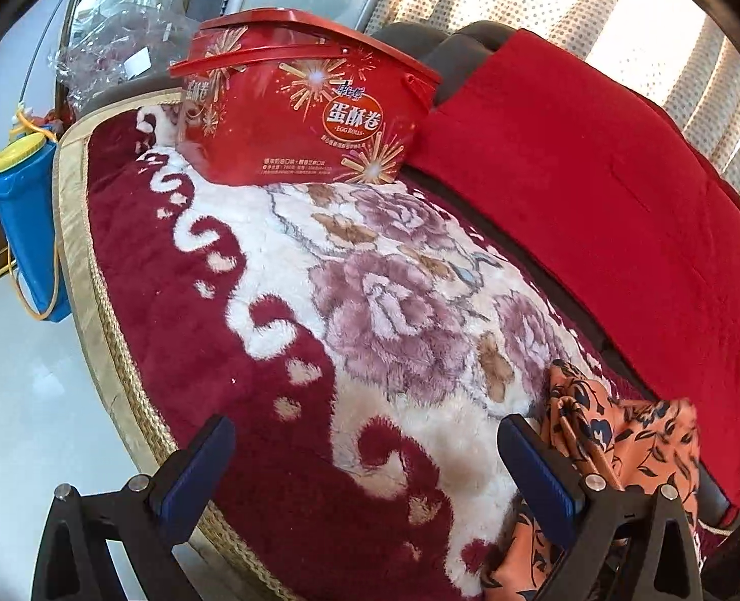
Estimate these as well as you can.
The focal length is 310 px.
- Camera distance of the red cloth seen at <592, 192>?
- 0.389 metres
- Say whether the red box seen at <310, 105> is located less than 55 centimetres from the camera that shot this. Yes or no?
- yes
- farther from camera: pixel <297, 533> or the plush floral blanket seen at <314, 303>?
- the plush floral blanket seen at <314, 303>
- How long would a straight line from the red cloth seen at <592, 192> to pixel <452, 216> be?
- 0.255 metres
